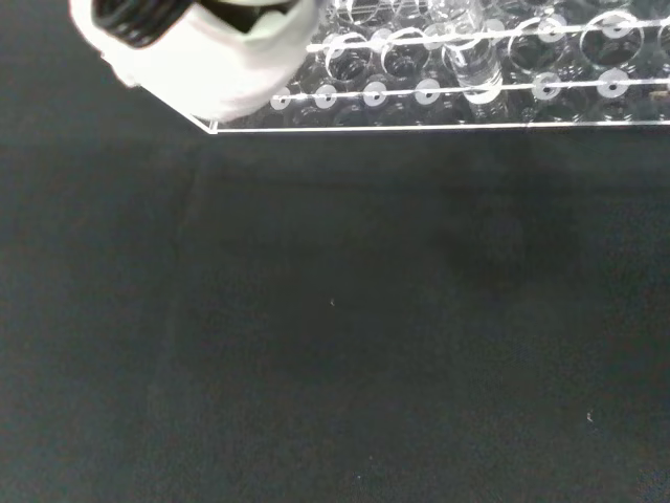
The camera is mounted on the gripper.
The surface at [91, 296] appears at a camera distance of 31.9 cm.
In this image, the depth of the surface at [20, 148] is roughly 36.5 cm.
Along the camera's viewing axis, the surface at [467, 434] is 23.5 cm out.
